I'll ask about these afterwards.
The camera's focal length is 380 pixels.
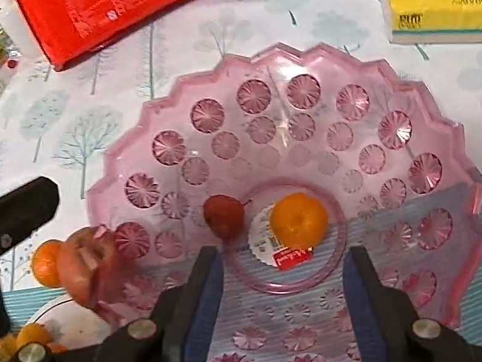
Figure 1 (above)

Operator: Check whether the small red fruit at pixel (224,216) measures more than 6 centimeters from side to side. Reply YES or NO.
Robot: NO
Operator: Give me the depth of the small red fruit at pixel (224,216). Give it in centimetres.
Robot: About 28.1 centimeters
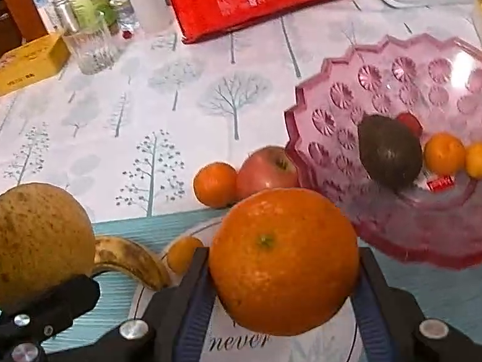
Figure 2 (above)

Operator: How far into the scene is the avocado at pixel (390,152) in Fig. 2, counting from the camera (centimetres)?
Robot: About 31.8 centimeters
